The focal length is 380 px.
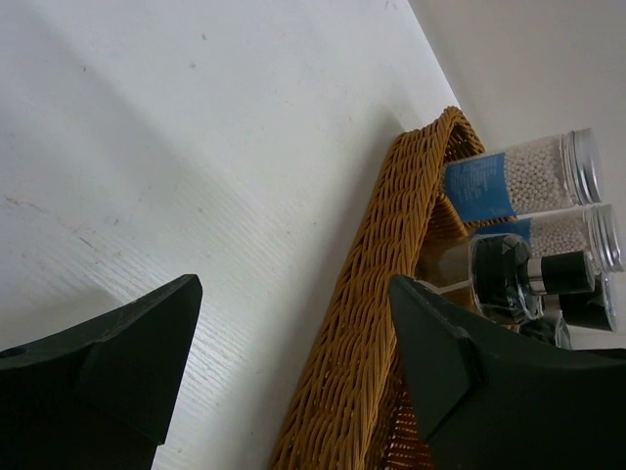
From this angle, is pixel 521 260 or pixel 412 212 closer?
pixel 521 260

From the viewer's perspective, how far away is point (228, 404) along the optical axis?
20.5 centimetres

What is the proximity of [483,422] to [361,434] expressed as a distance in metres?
0.132

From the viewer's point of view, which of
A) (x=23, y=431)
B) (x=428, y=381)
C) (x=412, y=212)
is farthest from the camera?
(x=412, y=212)

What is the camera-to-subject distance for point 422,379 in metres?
0.105

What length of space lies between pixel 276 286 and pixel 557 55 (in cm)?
50.1

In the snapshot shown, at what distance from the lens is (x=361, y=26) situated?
1.242 ft

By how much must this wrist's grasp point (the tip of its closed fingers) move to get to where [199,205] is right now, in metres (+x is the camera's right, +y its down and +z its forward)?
(-0.055, -0.036, 0.062)

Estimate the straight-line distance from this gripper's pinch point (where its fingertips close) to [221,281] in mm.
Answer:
78

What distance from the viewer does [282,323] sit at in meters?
0.242

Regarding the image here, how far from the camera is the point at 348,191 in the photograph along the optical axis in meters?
0.316

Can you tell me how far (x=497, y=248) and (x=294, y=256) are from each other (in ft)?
0.427

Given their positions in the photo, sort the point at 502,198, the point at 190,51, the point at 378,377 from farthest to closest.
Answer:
the point at 502,198, the point at 190,51, the point at 378,377

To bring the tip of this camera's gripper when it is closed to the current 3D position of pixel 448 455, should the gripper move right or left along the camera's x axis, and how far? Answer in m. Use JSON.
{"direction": "right", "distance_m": 0.038}

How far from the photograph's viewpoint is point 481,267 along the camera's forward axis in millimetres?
238

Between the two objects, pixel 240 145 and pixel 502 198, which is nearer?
pixel 240 145

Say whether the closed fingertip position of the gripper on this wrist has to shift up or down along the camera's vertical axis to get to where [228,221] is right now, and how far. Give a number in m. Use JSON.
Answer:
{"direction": "up", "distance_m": 0.028}

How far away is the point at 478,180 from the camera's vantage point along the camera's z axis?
1.044 ft

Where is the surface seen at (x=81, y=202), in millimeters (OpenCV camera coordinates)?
(-100, -17, 168)

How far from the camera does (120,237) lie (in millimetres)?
178

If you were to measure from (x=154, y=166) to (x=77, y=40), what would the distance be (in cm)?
6.6

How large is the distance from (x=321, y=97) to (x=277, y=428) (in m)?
0.245

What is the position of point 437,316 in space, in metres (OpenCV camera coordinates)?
(0.033, 0.019, 0.096)

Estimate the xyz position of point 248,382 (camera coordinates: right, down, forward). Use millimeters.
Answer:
(-32, 81, 217)

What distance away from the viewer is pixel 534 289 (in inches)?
9.14

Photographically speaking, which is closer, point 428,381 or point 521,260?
point 428,381

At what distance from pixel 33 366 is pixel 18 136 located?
13.5 centimetres
